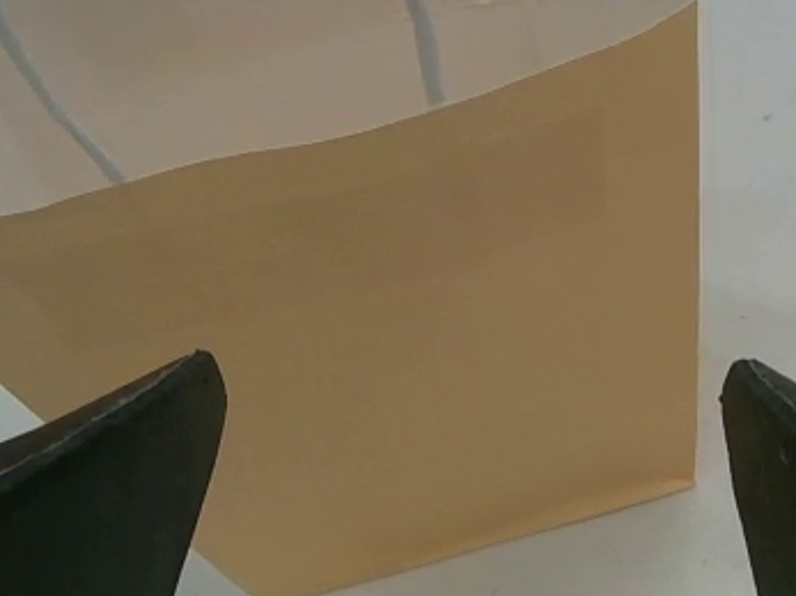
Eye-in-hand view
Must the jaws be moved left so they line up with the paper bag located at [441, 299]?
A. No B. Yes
B
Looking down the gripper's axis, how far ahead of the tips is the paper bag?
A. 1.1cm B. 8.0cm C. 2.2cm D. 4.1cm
B
